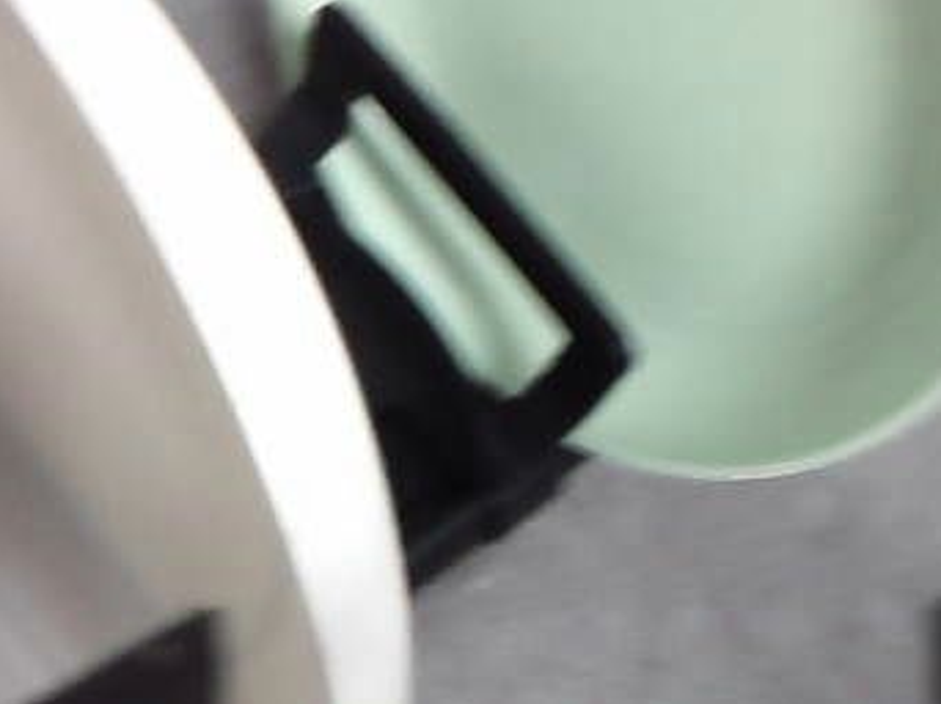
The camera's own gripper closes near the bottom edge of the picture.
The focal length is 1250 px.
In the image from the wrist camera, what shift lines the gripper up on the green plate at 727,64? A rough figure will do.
0.03 m right / 0.04 m up
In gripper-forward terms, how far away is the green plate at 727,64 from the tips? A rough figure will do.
0.17 m
